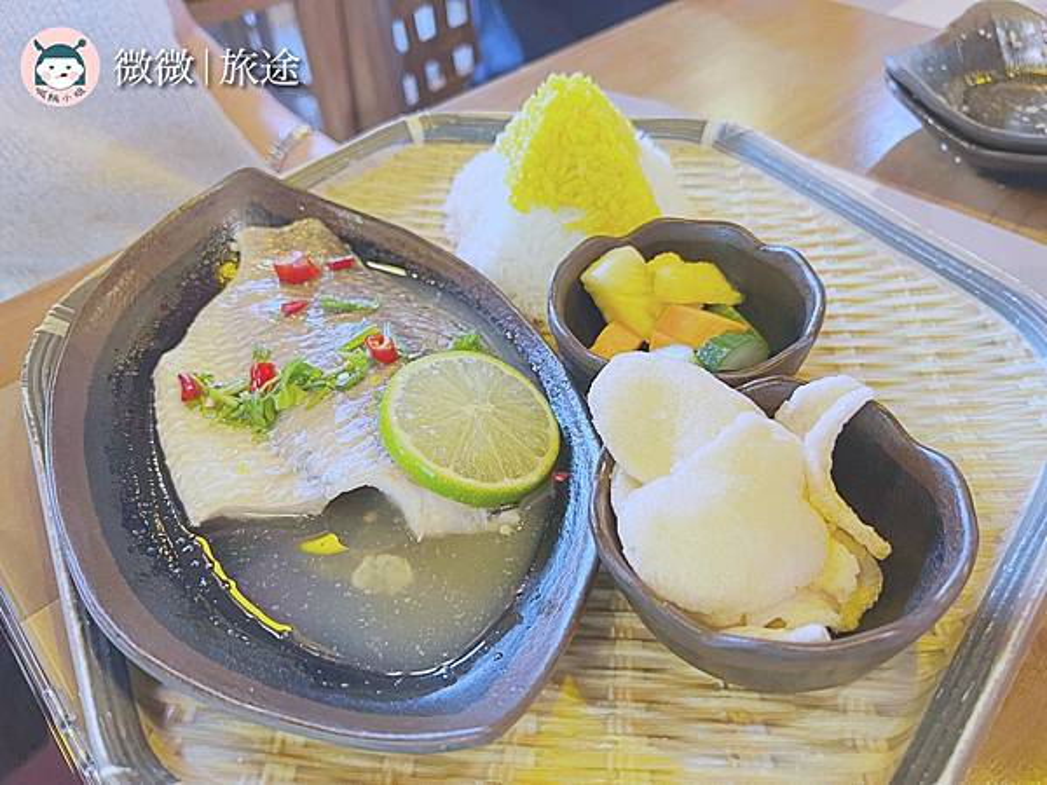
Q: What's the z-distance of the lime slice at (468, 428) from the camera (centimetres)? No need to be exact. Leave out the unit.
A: 46
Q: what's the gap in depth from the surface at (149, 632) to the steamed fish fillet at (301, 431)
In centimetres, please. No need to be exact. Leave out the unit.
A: 6
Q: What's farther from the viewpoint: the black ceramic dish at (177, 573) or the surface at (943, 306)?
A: surface at (943, 306)
